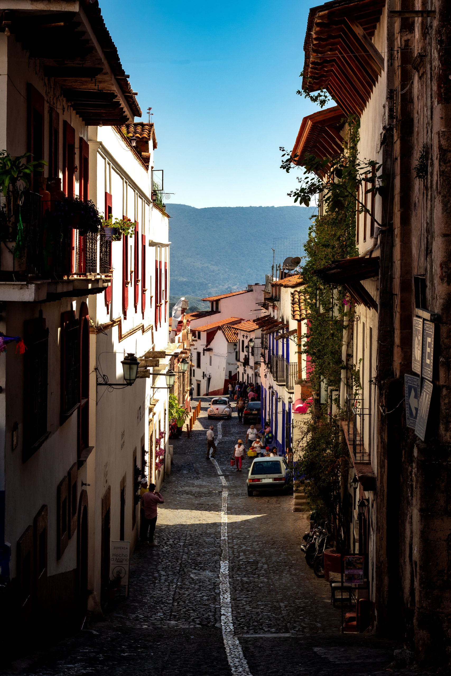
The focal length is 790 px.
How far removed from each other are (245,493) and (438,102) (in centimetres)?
2054

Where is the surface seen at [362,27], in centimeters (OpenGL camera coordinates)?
(212, 482, -1225)

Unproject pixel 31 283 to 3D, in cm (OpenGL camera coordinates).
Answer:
(-177, 50, -721)

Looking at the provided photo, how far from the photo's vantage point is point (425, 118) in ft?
30.3

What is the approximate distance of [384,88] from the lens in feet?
37.3

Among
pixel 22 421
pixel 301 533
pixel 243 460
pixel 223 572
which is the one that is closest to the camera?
pixel 22 421

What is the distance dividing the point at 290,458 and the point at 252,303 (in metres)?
51.5

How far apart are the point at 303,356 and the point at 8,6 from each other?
925 inches

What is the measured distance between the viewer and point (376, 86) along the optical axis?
1276cm

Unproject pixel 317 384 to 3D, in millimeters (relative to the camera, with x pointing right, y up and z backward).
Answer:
(2564, -1300, -22031)

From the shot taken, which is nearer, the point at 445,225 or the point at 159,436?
the point at 445,225

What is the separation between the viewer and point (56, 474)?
1052cm

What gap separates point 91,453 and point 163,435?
1750 centimetres

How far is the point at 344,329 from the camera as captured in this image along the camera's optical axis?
18.4 metres

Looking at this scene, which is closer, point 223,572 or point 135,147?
point 223,572

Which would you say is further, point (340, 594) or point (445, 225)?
point (340, 594)

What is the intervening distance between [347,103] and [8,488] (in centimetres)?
1102

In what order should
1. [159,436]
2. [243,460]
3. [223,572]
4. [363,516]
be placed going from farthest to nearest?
1. [243,460]
2. [159,436]
3. [223,572]
4. [363,516]

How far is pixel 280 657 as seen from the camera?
957 centimetres

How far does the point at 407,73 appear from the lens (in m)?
10.4

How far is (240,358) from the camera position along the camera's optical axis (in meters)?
71.9

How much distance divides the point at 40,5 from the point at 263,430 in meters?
35.5

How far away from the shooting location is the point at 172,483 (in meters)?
29.5
